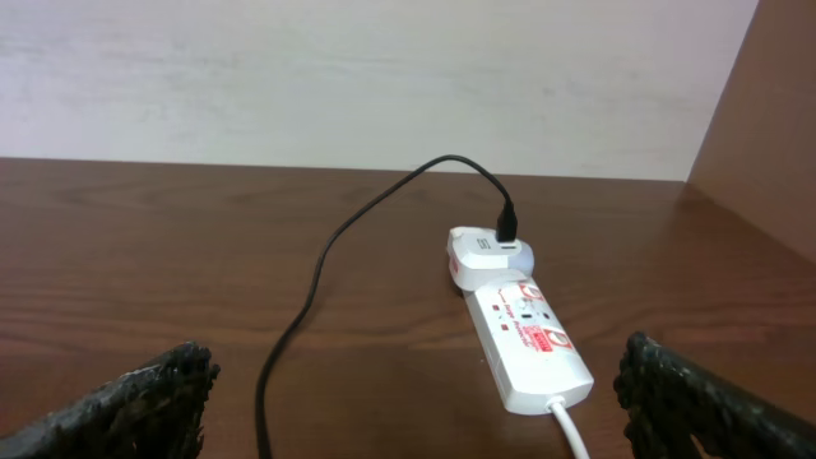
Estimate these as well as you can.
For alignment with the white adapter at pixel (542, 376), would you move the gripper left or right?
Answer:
Right
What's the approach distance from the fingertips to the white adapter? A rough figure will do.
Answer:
14 cm
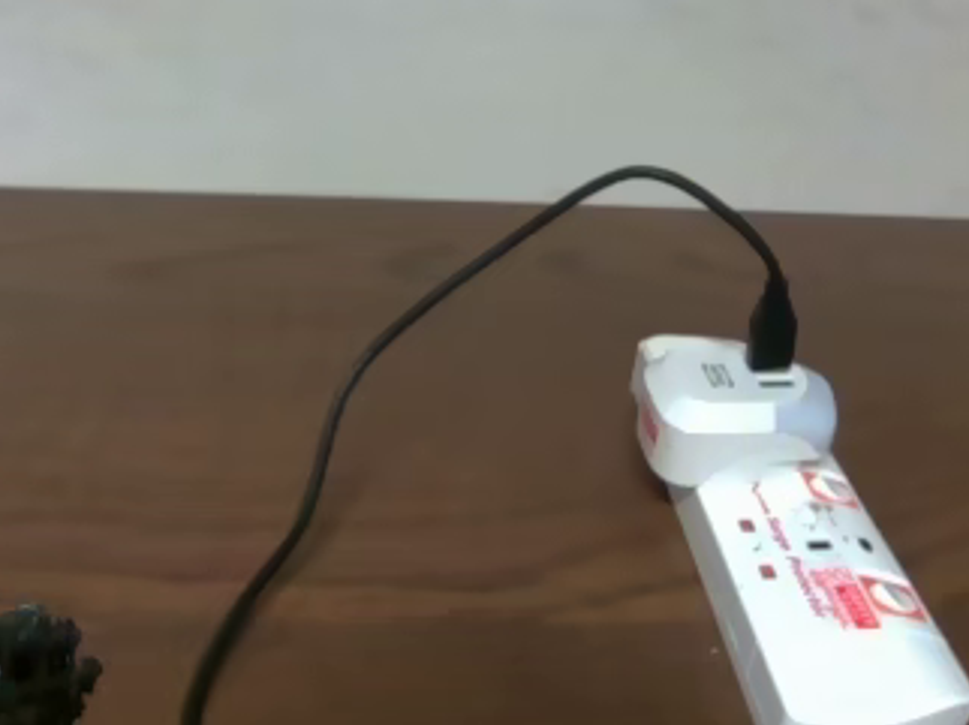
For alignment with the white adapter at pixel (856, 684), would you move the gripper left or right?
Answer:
Right
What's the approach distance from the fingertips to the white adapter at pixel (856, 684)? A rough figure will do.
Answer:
14 cm
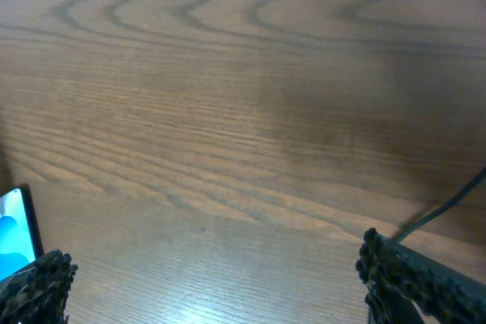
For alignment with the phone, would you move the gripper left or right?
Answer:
Left
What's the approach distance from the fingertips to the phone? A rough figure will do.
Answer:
20 cm
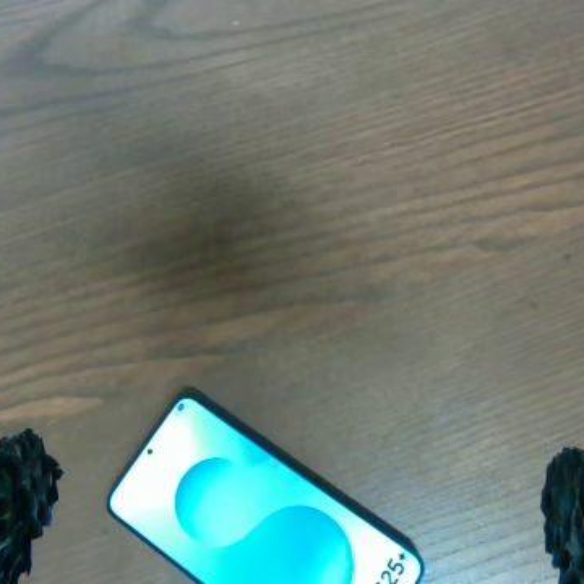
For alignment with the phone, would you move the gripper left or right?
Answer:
Left
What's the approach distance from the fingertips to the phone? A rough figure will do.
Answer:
13 cm
